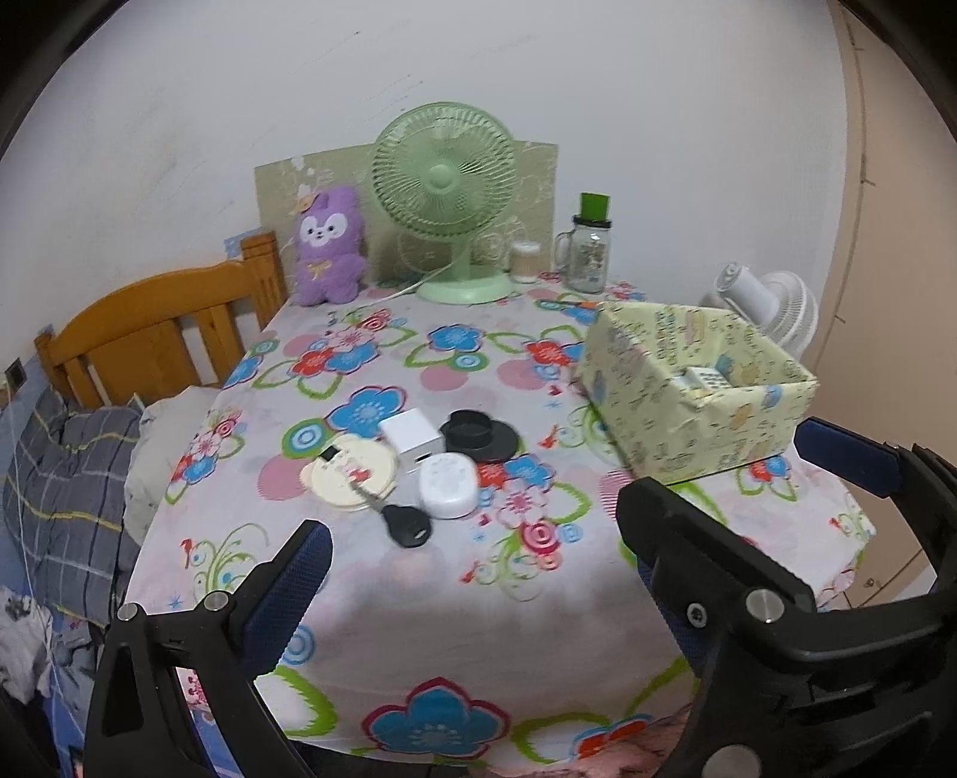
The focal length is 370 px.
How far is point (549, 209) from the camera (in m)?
0.651
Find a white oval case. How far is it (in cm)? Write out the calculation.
Location: (449, 485)
Edge pixels: (418, 486), (478, 486)
Apparent size = 478 − 418 = 60 px
Real size ≈ 4.3 cm
Distance = focal length × real size / apparent size = 370 × 4.3 / 60 = 26.5 cm
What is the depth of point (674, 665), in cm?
16.4
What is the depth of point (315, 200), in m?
0.532
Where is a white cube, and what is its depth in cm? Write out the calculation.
Location: (411, 440)
Edge pixels: (388, 444), (434, 427)
Apparent size = √((434 − 388)² + (444 − 427)²) = 49 px
Real size ≈ 4.1 cm
Distance = focal length × real size / apparent size = 370 × 4.1 / 49 = 31.0 cm
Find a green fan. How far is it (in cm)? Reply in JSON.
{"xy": [446, 198], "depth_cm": 43.2}
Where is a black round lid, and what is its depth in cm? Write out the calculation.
Location: (479, 436)
Edge pixels: (444, 423), (517, 451)
Apparent size = √((517 − 444)² + (451 − 423)²) = 78 px
Real size ≈ 6.8 cm
Distance = focal length × real size / apparent size = 370 × 6.8 / 78 = 32.3 cm
